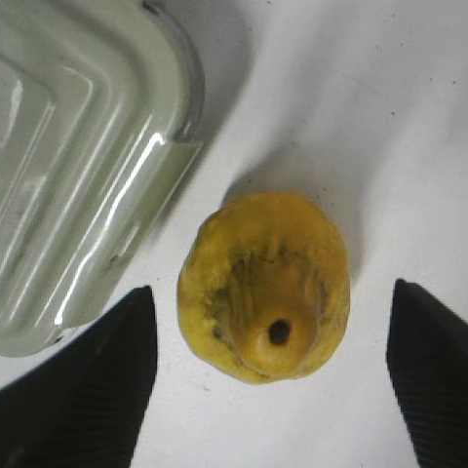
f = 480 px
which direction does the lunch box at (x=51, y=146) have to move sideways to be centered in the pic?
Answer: right
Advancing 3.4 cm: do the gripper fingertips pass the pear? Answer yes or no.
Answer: yes
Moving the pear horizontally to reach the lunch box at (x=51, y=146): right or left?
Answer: left
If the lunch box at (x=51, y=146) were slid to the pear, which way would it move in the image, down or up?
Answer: down
